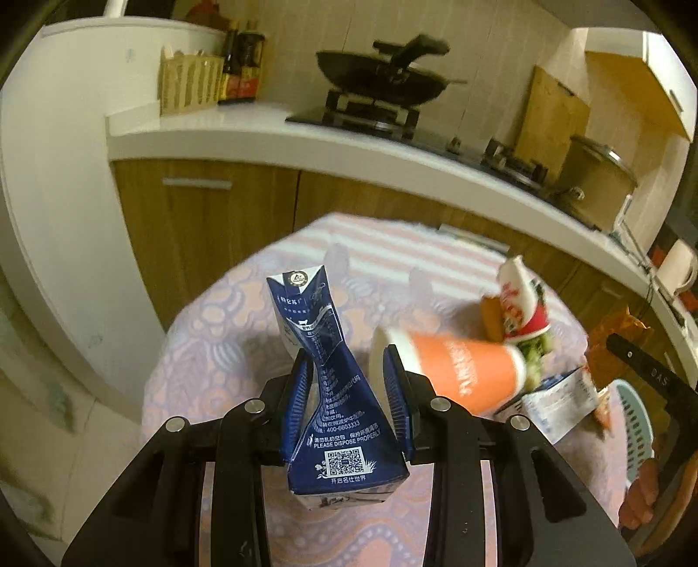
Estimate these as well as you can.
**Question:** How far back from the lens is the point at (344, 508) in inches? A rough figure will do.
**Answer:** about 5in

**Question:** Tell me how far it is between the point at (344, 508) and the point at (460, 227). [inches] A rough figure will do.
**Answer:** about 16in

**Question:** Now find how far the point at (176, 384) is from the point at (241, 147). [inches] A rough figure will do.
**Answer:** about 13in

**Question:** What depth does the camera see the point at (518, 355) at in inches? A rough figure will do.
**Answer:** about 7in

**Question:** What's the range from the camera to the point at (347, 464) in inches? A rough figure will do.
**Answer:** about 3in

